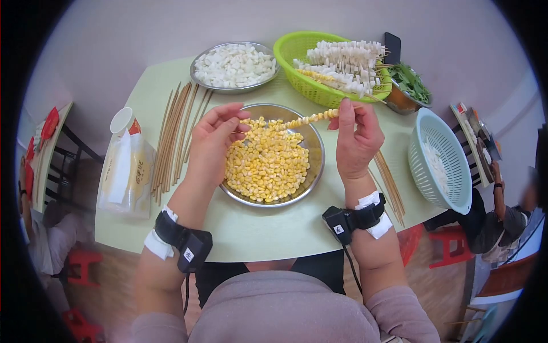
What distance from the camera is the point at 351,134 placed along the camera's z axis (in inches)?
8.17

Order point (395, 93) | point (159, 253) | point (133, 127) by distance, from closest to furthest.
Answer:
point (159, 253), point (133, 127), point (395, 93)

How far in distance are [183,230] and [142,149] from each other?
0.573 ft

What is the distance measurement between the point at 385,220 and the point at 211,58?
56.6 cm

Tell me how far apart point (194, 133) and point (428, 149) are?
0.591 meters

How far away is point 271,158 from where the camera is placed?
32.7 centimetres

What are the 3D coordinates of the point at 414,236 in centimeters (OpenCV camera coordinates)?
(94.9, 49.5, 93.3)

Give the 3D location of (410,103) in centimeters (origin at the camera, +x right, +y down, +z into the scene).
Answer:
(41.5, -21.1, 43.3)

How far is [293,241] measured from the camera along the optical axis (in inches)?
11.26

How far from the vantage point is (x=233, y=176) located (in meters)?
0.297

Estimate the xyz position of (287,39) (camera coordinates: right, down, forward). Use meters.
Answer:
(0.011, -0.351, 0.385)

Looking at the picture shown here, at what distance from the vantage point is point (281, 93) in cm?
41.9

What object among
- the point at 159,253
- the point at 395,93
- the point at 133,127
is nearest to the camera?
the point at 159,253

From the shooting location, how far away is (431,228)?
3.645 ft

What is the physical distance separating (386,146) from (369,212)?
0.267 metres

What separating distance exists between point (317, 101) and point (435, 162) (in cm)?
39.7

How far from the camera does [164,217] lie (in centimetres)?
18.9

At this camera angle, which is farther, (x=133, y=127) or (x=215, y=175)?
(x=133, y=127)

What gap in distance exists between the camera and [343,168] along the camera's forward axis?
24.2cm

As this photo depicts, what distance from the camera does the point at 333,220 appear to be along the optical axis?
0.265 metres

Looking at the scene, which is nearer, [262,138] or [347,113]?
[347,113]

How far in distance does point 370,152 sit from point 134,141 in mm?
372

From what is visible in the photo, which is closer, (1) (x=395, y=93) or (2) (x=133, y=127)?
(2) (x=133, y=127)
